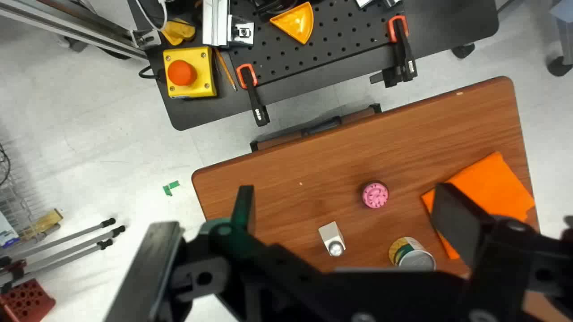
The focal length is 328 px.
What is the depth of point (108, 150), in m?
1.34
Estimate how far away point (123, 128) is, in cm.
132.3
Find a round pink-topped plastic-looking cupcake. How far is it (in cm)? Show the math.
Position in the image: (375, 194)
Edge pixels: (361, 194), (388, 194)
Size in pixels = 388 - 361 = 27 px
Actual size ~ 4.8 cm
Distance from the camera = focal length * actual size / size in pixels = 328 * 4.8 / 27 = 58.3 cm
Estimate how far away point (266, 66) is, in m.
0.58
